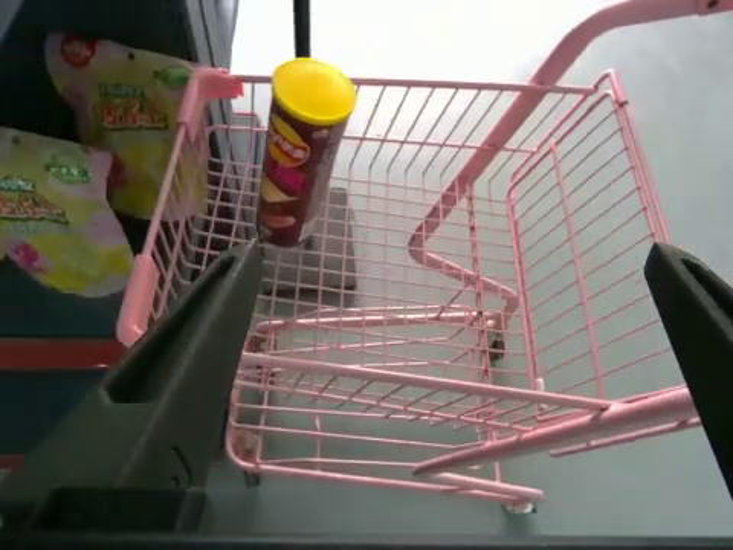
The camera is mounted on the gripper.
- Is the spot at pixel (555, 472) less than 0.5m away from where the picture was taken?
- nope
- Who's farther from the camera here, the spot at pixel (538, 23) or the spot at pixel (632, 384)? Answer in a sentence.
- From the camera's viewpoint, the farther of the spot at pixel (538, 23) and the spot at pixel (632, 384) is the spot at pixel (538, 23).
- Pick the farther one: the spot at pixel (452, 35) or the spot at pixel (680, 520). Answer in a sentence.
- Given the spot at pixel (452, 35) and the spot at pixel (680, 520), the farther one from the lens is the spot at pixel (452, 35).
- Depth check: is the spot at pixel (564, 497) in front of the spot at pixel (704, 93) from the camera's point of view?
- yep
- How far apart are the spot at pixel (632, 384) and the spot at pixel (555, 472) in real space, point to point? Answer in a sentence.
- The Euclidean distance from the spot at pixel (632, 384) to the spot at pixel (555, 472) measures 0.3m.
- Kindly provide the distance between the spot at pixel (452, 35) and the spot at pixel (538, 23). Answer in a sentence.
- The estimated distance from the spot at pixel (538, 23) to the spot at pixel (452, 35) is 0.4m.
